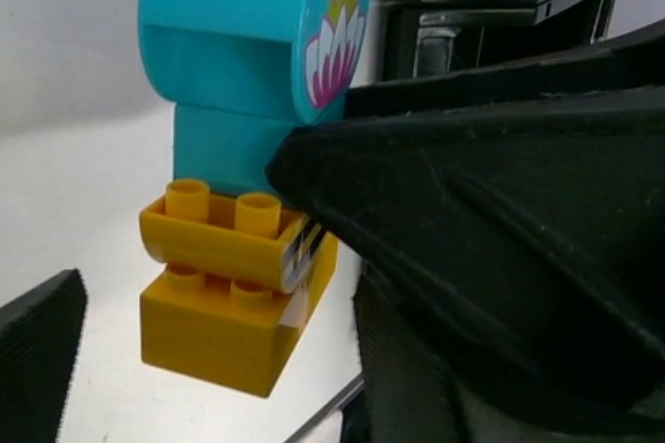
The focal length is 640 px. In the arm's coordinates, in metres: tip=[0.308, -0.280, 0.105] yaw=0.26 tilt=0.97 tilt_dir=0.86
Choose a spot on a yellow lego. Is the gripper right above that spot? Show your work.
Yellow lego: pixel (216, 330)
Spot straight below the gripper: (216, 283)
Offset right in the picture ≈ -0.013 m
Offset up in the picture ≈ -0.001 m
Picture right, in the arm's axes = (cos(yaw), sin(yaw)) = (cos(0.26), sin(0.26)) = (0.966, 0.257)
Picture up, in the arm's axes = (-sin(yaw), cos(yaw)) = (-0.257, 0.966)
Move = offset right × picture right + offset up × picture up = -0.013 × (0.966, 0.257) + (-0.001) × (-0.257, 0.966) = (-0.012, -0.004) m
Target = tip + move = (0.308, -0.280) + (-0.012, -0.004) = (0.296, -0.284) m
Length of the move = √((-0.012)² + (-0.004)²) = 0.013 m
Lined up (within 0.02 m)? 0.013 < 0.02, so yes
